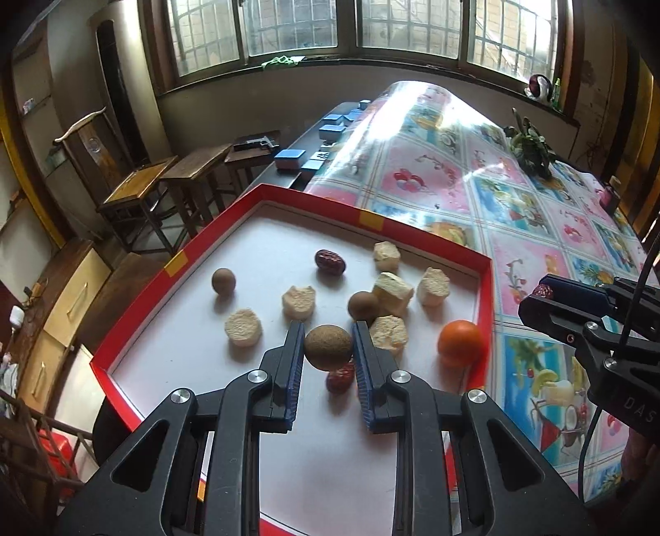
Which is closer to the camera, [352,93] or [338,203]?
[338,203]

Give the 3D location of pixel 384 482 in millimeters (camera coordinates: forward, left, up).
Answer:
(114, -36, -133)

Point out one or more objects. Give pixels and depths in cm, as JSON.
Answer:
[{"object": "orange", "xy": [460, 343], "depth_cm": 14.9}, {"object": "red tray", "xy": [413, 233], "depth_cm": 23.0}, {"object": "round brown fruit", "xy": [329, 347], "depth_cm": 10.6}]

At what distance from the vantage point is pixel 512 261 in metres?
0.236

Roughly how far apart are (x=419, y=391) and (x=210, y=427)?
68 mm

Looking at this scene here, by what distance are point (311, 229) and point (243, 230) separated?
0.073 metres

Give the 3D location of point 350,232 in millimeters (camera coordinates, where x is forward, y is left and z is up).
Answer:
(259, -24, 38)

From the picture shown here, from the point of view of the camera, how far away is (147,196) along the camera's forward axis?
99.0 centimetres

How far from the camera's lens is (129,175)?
3.698 feet

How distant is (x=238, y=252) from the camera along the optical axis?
0.239 meters

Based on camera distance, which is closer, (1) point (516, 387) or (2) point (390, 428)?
(2) point (390, 428)

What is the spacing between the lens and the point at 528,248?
246 mm

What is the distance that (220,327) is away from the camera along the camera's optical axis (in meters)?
0.185

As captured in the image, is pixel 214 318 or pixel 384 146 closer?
pixel 214 318

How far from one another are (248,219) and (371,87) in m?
1.208

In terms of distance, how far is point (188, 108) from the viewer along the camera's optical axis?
127.5cm

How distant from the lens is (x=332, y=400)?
0.496ft

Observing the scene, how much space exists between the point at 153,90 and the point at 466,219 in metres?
2.016
